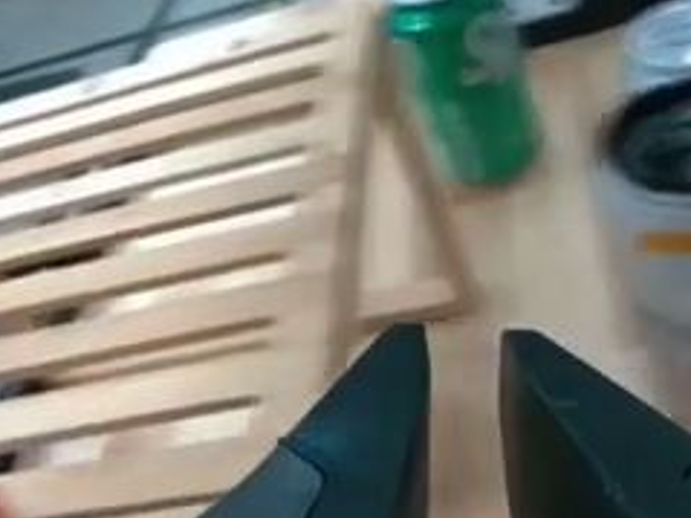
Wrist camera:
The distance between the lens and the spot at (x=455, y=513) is 387 millimetres.
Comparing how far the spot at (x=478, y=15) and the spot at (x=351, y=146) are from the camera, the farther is the spot at (x=478, y=15).
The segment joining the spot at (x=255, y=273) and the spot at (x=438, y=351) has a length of 201 millimetres.
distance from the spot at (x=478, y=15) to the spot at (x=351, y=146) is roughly 195 millimetres
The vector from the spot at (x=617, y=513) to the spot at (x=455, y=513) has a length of 331 millimetres.
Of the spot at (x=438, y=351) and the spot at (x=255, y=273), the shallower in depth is the spot at (x=255, y=273).
